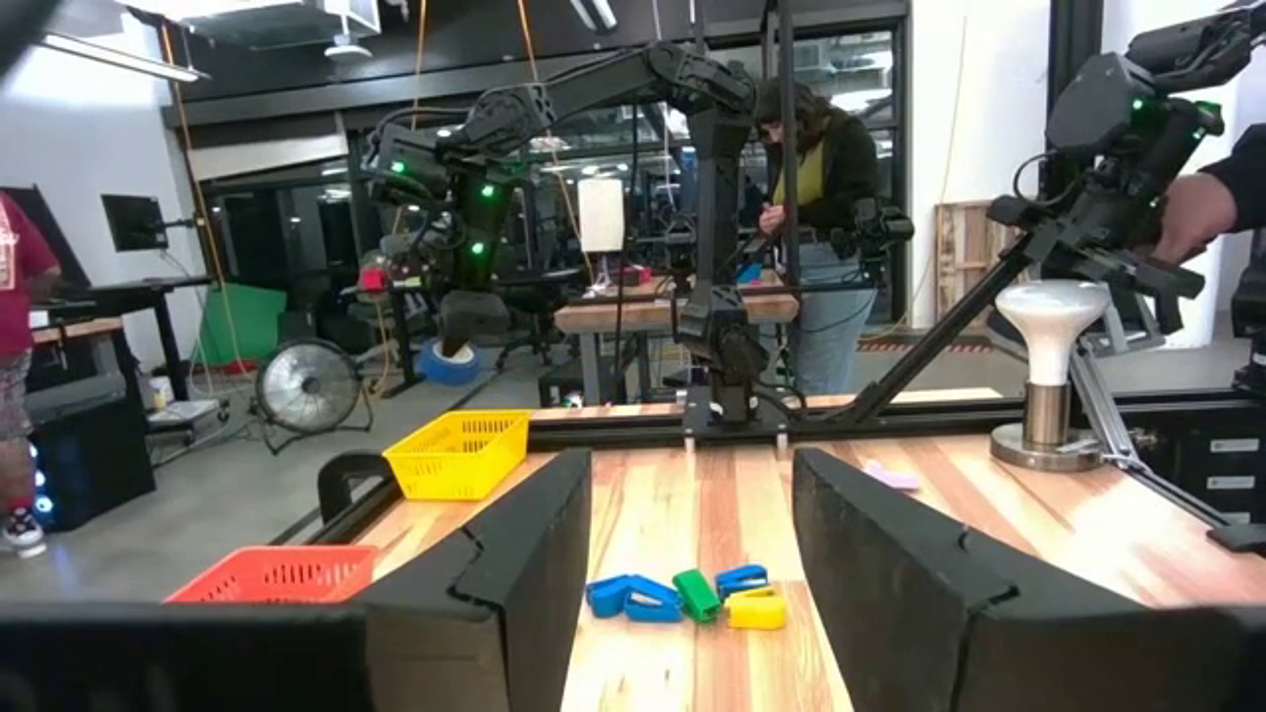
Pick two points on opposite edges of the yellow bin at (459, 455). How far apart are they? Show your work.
Actual size ≈ 15.4 cm
Edges: (384, 454), (525, 454)
Size in pixels = 525 − 384 = 141 px
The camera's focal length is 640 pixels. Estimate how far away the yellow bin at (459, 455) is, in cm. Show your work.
Depth = focal length × actual size / size in pixels = 640 × 15.4 / 141 = 69.9 cm
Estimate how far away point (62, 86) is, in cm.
364.8
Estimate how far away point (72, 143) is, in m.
3.664
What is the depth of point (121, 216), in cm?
348.0
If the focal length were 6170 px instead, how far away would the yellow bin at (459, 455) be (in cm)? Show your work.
Depth = focal length × actual size / size in pixels = 6170 × 15.4 / 141 = 673.9 cm
